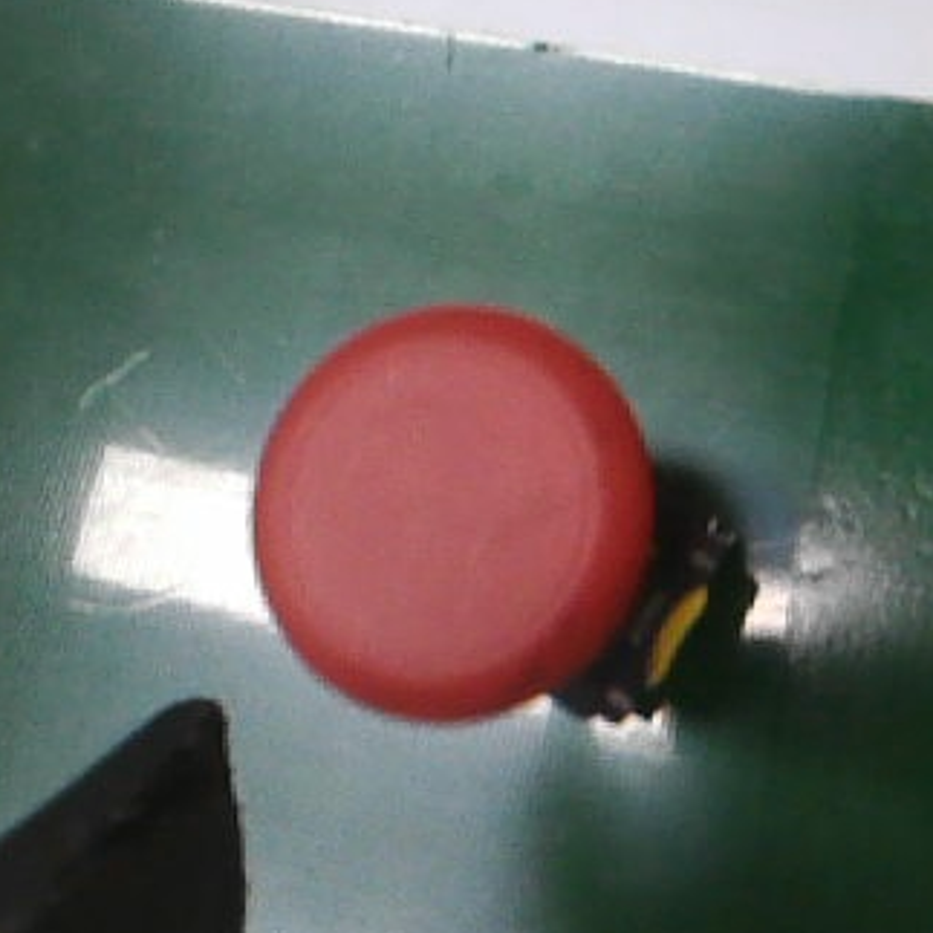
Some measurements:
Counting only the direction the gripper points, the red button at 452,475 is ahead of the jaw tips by 23 mm.
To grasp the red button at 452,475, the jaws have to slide left.
